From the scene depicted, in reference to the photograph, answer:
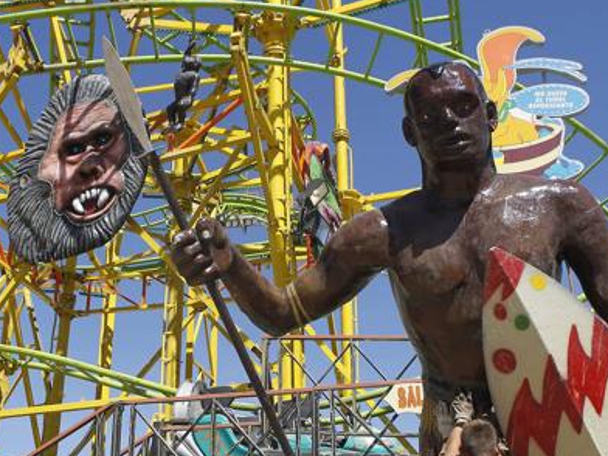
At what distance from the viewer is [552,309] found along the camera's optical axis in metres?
1.70

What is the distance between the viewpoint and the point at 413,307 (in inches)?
78.8

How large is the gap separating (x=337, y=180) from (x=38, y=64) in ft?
17.4

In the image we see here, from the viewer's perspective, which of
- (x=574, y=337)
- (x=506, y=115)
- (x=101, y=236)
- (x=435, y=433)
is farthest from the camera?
(x=506, y=115)

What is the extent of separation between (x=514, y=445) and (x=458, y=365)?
26 cm

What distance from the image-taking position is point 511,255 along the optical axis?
178 cm

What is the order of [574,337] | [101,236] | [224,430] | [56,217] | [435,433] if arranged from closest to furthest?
[574,337] < [435,433] < [56,217] < [101,236] < [224,430]

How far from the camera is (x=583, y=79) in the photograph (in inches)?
358

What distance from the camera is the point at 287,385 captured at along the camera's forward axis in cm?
866

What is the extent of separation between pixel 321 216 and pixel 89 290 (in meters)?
5.01

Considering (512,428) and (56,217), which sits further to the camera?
(56,217)

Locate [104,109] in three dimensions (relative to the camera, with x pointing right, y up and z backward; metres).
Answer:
(-0.84, 0.50, -3.61)

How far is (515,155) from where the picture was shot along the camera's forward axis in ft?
28.6

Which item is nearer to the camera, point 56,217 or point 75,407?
point 56,217

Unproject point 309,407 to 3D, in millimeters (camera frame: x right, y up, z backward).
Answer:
(48, -1574, -7464)

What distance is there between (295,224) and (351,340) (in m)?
2.89

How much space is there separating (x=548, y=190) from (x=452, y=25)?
346 inches

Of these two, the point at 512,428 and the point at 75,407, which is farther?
the point at 75,407

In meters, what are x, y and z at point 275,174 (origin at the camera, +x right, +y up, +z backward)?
(-0.29, 0.55, -8.78)

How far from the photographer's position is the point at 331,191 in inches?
420

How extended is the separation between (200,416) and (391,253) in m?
5.06

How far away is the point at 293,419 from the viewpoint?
7078mm

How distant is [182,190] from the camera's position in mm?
11878
